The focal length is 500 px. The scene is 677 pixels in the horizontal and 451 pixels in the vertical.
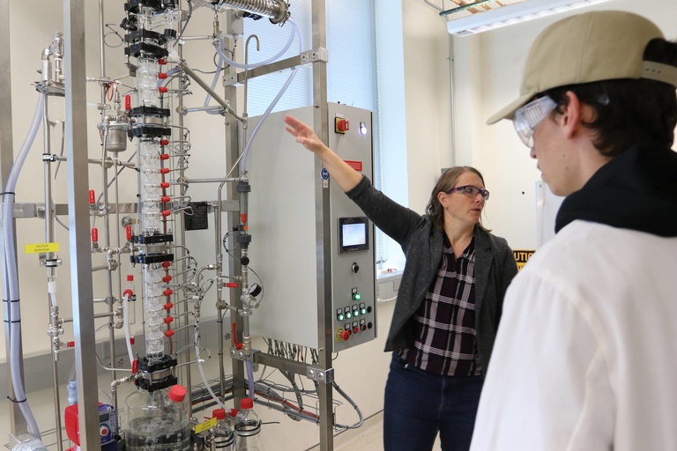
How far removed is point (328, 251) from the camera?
2.14m

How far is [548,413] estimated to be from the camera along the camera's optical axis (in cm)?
58

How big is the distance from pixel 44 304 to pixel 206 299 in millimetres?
772

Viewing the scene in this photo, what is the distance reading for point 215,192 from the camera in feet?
8.64

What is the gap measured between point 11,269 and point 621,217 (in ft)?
6.03

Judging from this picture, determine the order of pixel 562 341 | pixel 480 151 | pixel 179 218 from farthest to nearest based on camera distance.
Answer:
pixel 480 151
pixel 179 218
pixel 562 341

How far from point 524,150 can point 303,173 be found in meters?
3.03

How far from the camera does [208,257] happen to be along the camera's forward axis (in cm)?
261

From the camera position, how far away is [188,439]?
182 centimetres

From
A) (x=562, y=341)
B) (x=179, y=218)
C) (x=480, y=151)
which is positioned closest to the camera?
(x=562, y=341)

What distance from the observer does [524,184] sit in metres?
4.62

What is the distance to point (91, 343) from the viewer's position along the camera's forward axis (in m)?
1.44

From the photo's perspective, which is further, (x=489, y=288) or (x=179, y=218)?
(x=179, y=218)

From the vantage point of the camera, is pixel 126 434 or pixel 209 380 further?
pixel 209 380

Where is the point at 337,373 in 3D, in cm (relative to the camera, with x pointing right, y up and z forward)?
(-1, -102, 340)

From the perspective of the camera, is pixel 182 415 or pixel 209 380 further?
pixel 209 380

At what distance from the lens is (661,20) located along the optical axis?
12.8 feet

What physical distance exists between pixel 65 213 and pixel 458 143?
12.0ft

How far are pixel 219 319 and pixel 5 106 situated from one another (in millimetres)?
1228

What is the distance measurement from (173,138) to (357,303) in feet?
3.82

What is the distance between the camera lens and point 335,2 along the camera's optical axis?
3928 millimetres

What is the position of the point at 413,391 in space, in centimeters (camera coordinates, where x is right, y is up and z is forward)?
(28, -62, 186)

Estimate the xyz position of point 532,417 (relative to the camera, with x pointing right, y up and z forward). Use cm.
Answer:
(23, -23, 59)
